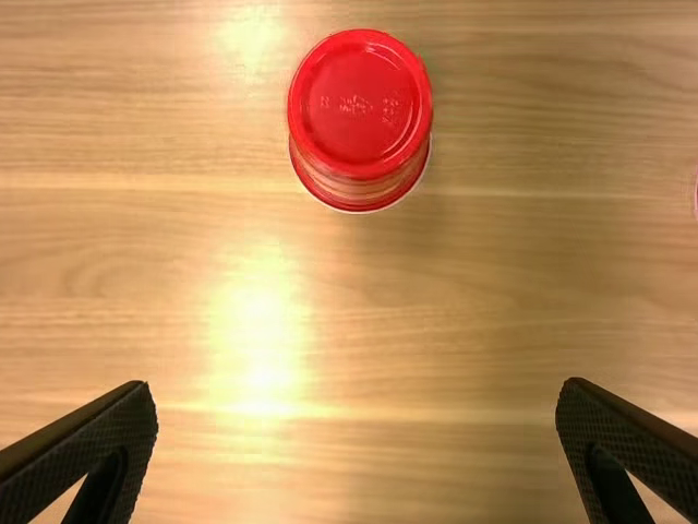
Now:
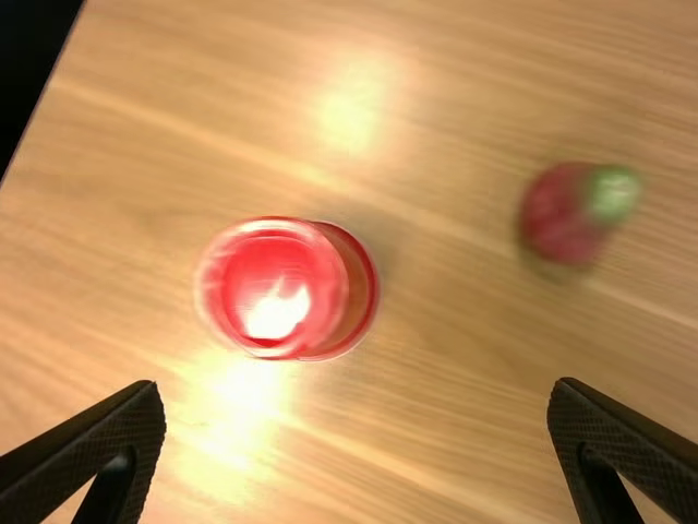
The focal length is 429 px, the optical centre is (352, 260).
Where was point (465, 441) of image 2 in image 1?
[341, 370]
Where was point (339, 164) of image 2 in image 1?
[125, 160]
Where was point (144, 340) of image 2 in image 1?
[28, 387]
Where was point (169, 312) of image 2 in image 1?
[38, 356]
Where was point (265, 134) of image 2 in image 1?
[41, 157]
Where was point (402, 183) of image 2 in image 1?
[192, 157]
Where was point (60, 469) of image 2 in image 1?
on the gripper
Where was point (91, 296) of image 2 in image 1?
out of view
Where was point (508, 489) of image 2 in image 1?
[392, 395]
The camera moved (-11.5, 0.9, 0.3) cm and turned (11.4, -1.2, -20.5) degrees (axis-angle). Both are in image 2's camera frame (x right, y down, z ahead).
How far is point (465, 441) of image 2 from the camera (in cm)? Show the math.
Same point in image 1: (341, 370)
Lens distortion: small
Corrected for the turn = (341, 370) rotated by (-11.4, 1.2, 20.5) degrees = (293, 455)
Parallax in x = 293 - 465 = -172 px
Pixels from centre = 293 - 352 = -59 px
Depth = (focal length * move right - pixels from centre * move ahead) / parallax = (429 * (-11.5) - (-59) * 0.3) / (-172) = (-4933.5 - (-17.7)) / (-172) = -4915.8 / (-172) = 28.6 cm
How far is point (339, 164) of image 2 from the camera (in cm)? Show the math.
Same point in image 1: (125, 160)
Lens distortion: small
Corrected for the turn = (125, 160) rotated by (-11.4, 1.2, 20.5) degrees = (177, 179)
Parallax in x = 177 - 339 = -162 px
Pixels from centre = 177 - 352 = -175 px
Depth = (focal length * move right - pixels from centre * move ahead) / parallax = (429 * (-11.5) - (-175) * 0.3) / (-162) = (-4933.5 - (-52.5)) / (-162) = -4881 / (-162) = 30.1 cm
